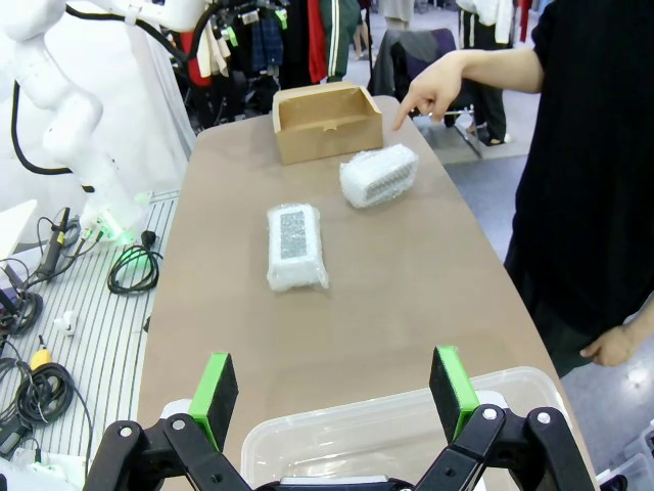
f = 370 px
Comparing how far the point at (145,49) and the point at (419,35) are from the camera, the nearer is the point at (145,49).
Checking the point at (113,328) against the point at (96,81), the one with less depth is the point at (113,328).
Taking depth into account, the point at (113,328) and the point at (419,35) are 237 centimeters apart.
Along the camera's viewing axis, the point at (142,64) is 157 centimeters out.
